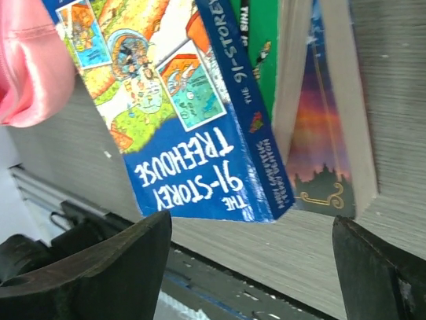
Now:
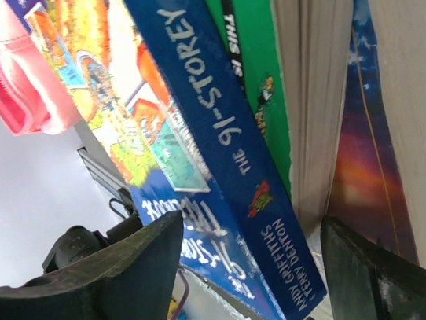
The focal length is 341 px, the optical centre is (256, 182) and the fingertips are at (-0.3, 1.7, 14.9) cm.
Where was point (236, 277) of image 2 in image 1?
[232, 192]
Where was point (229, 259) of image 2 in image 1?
[229, 175]
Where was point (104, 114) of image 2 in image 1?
[121, 84]
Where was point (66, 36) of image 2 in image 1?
[106, 20]
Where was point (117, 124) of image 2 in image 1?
[136, 89]
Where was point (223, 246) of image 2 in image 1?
[226, 164]
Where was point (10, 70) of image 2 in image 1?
[13, 56]
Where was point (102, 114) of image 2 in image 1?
[119, 85]
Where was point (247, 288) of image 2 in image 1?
[240, 199]
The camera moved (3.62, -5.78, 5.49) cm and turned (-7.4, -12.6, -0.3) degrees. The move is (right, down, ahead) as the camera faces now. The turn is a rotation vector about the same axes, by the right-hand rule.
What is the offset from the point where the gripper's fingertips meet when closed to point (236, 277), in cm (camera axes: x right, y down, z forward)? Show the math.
Same point in image 1: (232, 192)
Lens distortion: small
Corrected for the turn = (232, 192) rotated by (7.4, 12.6, 0.3) degrees = (308, 148)
Parallax in y = 148 − 277 = -129 px
Pixels from centre = 148 − 182 = -34 px
Depth = (focal length × move down − pixels from centre × move ahead) ÷ parallax = (341 × (-5.78) − (-34) × 5.49) ÷ (-129) = (-1970.98 − (-186.66)) ÷ (-129) = -1784.32 ÷ (-129) = 13.8 cm
Right of the camera = (x − centre x) × depth ÷ focal length = (236 − 256) × 13.8 ÷ 341 = -0.8 cm
Down from the camera = (y − centre y) × depth ÷ focal length = (277 − 182) × 13.8 ÷ 341 = 3.8 cm
Offset = (right, down, depth) − fingertips = (-0.8, 3.8, 13.8) − (-0.3, 1.7, 14.9) = (-0.5, 2.1, -1.1) cm
Between the fingers? yes
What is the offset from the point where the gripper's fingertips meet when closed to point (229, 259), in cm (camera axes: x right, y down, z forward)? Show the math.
Same point in image 1: (229, 175)
Lens distortion: small
Corrected for the turn = (229, 175) rotated by (7.4, 12.6, 0.3) degrees = (305, 130)
Parallax in y = 130 − 259 = -129 px
Pixels from centre = 130 − 182 = -52 px
Depth = (focal length × move down − pixels from centre × move ahead) ÷ parallax = (341 × (-5.78) − (-52) × 5.49) ÷ (-129) = (-1970.98 − (-285.48)) ÷ (-129) = -1685.5 ÷ (-129) = 13.1 cm
Right of the camera = (x − centre x) × depth ÷ focal length = (229 − 256) × 13.1 ÷ 341 = -1.0 cm
Down from the camera = (y − centre y) × depth ÷ focal length = (259 − 182) × 13.1 ÷ 341 = 3.0 cm
Offset = (right, down, depth) − fingertips = (-1.0, 3.0, 13.1) − (-0.3, 1.7, 14.9) = (-0.7, 1.3, -1.8) cm
Between the fingers? yes
